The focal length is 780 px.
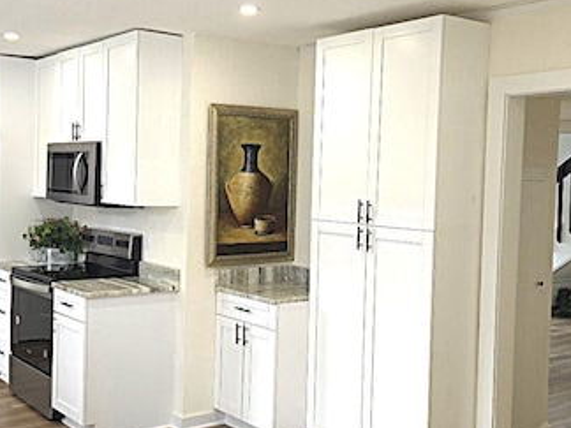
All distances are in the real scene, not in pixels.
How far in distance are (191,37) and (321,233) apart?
143 cm

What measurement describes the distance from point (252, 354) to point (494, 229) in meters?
1.60

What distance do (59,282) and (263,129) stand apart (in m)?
1.62

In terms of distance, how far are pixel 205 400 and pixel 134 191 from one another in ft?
4.59

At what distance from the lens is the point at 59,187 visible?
5.41 metres

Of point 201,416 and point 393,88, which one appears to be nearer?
point 393,88

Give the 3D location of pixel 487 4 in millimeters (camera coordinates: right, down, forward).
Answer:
(972, -1016, 3818)

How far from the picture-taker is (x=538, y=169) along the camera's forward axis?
4.63 m

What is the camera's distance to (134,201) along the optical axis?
469 cm

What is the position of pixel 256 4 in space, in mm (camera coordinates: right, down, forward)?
(-147, -1044, 3856)

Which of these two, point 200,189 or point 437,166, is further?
point 200,189

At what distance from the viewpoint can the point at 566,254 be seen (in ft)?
31.7

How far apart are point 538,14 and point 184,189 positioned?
221 centimetres

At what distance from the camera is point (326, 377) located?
4.48 m

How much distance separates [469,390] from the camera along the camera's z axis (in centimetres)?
408

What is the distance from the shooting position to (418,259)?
154 inches

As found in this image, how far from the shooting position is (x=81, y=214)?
5.96 metres

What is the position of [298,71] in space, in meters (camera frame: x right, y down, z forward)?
(0.08, -0.95, 5.18)

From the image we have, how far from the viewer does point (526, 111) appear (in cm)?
429

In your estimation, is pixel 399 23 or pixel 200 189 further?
pixel 200 189

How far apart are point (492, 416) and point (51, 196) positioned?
10.8ft
